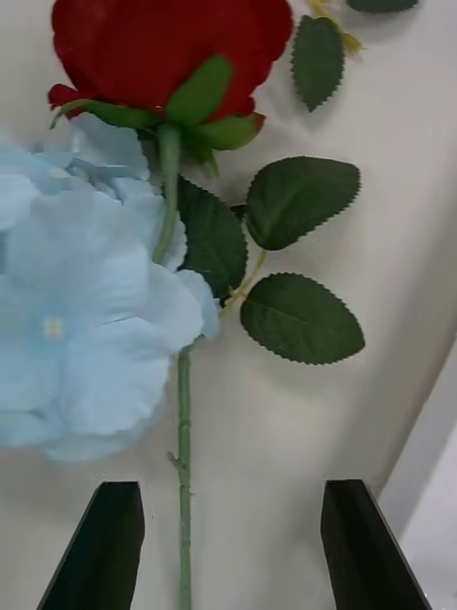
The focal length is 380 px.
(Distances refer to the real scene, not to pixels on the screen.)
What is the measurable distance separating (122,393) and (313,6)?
0.657 feet

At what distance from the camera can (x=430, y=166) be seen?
0.190 meters

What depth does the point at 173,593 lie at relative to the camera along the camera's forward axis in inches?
7.77

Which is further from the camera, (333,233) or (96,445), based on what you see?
(333,233)

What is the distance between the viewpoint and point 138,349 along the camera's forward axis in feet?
0.337

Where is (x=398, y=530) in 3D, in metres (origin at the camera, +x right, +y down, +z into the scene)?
(0.077, 0.098, 0.162)

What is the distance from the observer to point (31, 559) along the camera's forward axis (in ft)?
0.628

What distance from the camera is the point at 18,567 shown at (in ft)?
0.628

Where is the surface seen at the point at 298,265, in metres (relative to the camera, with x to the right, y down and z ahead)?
(0.038, -0.021, 0.190)

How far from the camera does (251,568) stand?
19.9cm

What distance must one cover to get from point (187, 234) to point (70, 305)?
0.066 meters

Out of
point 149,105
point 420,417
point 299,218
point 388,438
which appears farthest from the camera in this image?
point 388,438

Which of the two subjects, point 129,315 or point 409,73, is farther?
point 409,73

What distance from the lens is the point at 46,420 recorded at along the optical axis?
0.093 meters

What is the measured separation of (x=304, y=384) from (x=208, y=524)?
3.54 inches

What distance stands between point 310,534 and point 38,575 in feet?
0.473

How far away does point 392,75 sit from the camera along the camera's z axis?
0.186m
